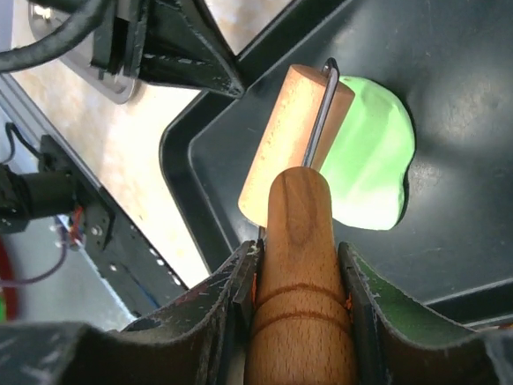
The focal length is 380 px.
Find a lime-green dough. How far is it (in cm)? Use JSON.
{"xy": [364, 168], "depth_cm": 27.1}
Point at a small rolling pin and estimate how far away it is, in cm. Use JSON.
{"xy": [301, 366], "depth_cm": 8.8}
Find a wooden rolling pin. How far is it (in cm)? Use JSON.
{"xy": [278, 157], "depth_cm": 21.4}
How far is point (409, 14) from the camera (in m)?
0.24
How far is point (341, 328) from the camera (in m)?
0.10
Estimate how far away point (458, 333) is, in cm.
6.6
